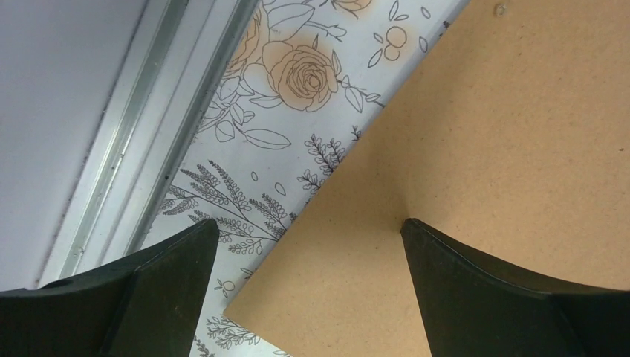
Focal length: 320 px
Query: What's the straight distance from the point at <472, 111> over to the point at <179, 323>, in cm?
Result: 14.2
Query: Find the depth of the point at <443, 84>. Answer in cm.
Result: 13.4
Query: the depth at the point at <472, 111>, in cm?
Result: 13.8
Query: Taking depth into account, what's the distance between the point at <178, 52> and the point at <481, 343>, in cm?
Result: 14.7
